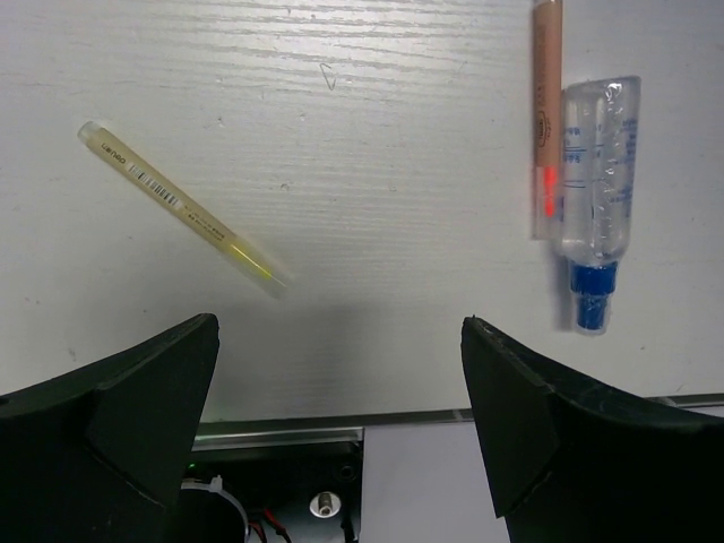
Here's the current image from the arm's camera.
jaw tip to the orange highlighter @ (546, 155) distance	149 mm
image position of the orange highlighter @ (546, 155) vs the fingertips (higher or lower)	higher
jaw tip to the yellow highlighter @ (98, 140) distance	139 mm
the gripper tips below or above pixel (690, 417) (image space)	above
